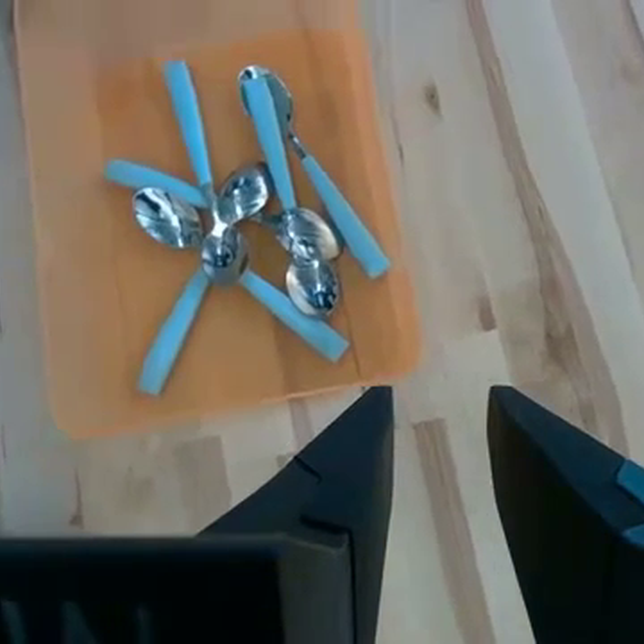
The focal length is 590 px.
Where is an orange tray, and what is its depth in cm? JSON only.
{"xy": [97, 43], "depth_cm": 38.6}
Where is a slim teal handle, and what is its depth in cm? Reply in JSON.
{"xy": [163, 351], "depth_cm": 34.5}
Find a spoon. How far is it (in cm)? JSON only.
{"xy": [367, 251], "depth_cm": 35.4}
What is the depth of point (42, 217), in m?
0.368
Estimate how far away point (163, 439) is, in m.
0.347
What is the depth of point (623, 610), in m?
0.061
